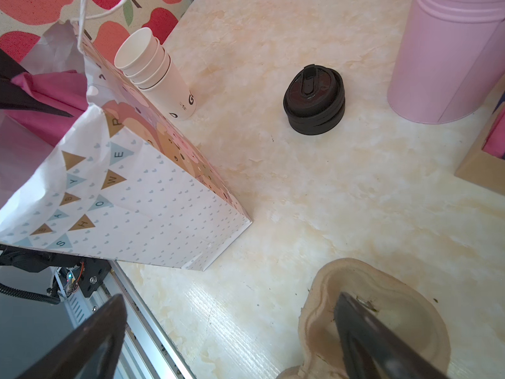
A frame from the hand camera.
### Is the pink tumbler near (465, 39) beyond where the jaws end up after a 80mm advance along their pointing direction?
yep

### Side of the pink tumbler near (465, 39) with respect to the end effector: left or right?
right

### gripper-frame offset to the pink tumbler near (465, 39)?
221mm right, 112mm up, 175mm forward

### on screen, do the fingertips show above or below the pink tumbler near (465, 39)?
below

